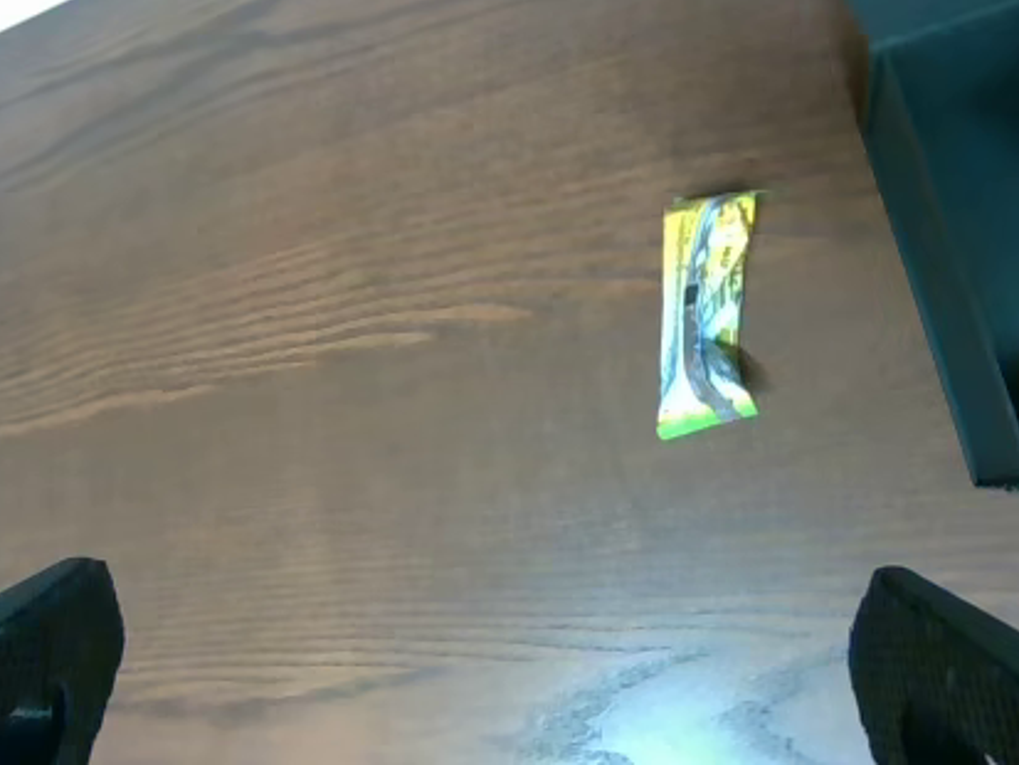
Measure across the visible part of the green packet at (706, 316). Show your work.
Physical size: about 11.0 cm
Edge pixels: (706, 198), (706, 425)
Size in pixels = 425 - 198 = 227 px
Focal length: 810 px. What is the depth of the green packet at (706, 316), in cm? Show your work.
Distance from the camera = focal length * physical size / size in pixels = 810 * 11.0 / 227 = 39.3 cm
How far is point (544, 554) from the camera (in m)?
0.419
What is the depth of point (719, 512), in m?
0.392
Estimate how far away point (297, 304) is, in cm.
50.7
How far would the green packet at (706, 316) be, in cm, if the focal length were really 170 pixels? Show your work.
Distance from the camera = focal length * physical size / size in pixels = 170 * 11.0 / 227 = 8.2 cm
